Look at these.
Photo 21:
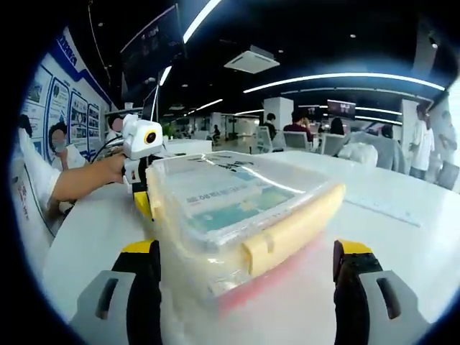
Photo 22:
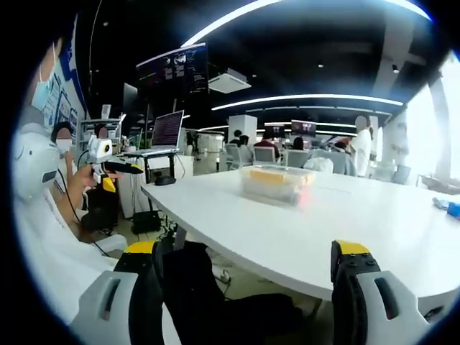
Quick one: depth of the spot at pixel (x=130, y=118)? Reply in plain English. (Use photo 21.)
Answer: From the look of it, the spot at pixel (x=130, y=118) is 20.4 cm from the camera.
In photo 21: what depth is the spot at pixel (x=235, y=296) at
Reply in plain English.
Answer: The distance from the camera to the spot at pixel (x=235, y=296) is 10.4 cm.
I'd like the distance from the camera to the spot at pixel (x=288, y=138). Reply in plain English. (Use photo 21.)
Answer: The z-distance from the camera to the spot at pixel (x=288, y=138) is 238.2 cm.
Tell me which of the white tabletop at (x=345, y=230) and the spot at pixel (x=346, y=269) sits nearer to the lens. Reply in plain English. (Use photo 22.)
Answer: Of the white tabletop at (x=345, y=230) and the spot at pixel (x=346, y=269), nearest the camera position is the spot at pixel (x=346, y=269).
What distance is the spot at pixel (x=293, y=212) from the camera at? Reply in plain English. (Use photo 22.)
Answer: The estimated depth of the spot at pixel (x=293, y=212) from the camera is 38.9 cm.
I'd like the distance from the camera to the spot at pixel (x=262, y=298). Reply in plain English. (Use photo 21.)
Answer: Looking through the camera, the spot at pixel (x=262, y=298) is about 10.1 cm away.
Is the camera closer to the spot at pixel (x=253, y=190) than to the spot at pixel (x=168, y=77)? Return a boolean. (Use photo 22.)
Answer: true
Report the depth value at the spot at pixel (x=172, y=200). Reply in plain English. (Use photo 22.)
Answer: The image puts the spot at pixel (x=172, y=200) at a depth of 43.0 cm.
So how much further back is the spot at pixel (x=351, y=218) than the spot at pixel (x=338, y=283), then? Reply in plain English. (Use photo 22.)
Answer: Measured from the camera, the spot at pixel (x=351, y=218) sits behind the spot at pixel (x=338, y=283) by 26.7 cm.
